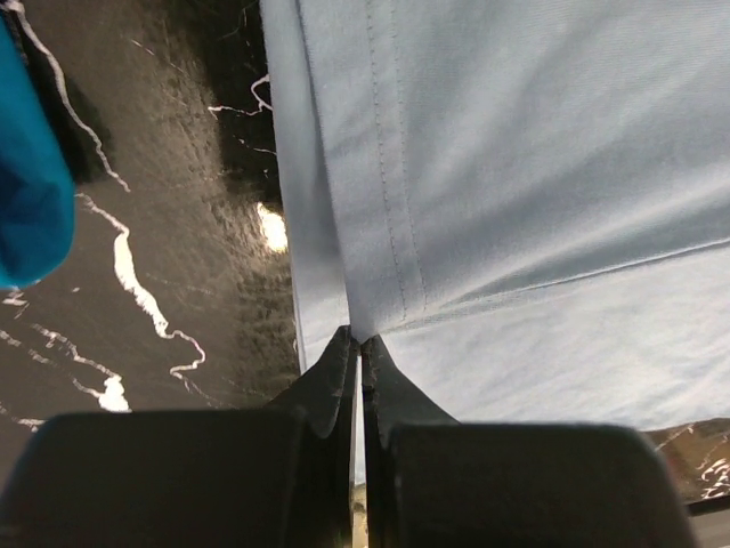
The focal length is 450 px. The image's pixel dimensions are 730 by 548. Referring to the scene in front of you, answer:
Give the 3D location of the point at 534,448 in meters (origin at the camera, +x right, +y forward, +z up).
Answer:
(0.012, 0.032, -0.012)

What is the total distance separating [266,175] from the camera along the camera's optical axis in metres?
0.135

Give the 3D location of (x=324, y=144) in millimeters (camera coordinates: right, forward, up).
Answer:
(-12, 130, 39)

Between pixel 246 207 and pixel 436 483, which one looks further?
pixel 246 207

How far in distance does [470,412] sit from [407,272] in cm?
11.5

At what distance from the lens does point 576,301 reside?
19.5 centimetres

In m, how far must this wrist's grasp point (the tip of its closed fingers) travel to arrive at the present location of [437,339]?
0.059

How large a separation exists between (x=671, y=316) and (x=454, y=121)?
0.158 meters

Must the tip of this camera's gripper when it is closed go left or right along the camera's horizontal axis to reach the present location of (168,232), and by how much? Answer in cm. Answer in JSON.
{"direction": "left", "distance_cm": 6.2}

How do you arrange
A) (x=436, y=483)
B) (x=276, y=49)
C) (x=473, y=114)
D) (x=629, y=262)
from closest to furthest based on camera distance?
(x=436, y=483), (x=276, y=49), (x=473, y=114), (x=629, y=262)

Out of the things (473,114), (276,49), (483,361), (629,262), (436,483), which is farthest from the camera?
(483,361)

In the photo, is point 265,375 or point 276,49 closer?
point 276,49

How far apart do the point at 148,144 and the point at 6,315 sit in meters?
0.087

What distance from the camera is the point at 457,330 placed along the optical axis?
0.640ft

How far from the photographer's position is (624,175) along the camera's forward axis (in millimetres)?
152

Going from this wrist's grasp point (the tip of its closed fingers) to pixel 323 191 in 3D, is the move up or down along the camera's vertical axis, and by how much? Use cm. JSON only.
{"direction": "up", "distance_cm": 4.7}

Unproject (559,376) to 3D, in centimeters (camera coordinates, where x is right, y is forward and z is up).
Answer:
(10.0, 22.9, -5.1)

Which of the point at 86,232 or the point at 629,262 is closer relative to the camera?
the point at 86,232

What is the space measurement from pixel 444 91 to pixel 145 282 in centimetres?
11.6

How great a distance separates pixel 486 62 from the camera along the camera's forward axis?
124 millimetres

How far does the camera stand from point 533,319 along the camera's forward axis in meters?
0.198

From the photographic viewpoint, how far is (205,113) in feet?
0.396

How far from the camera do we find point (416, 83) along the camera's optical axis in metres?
0.125

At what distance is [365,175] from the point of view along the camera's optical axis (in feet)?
0.451

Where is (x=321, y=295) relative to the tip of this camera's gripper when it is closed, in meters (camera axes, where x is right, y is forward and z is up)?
(-0.015, 0.017, 0.013)

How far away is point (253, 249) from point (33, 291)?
0.247 feet

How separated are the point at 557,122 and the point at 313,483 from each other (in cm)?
13.4
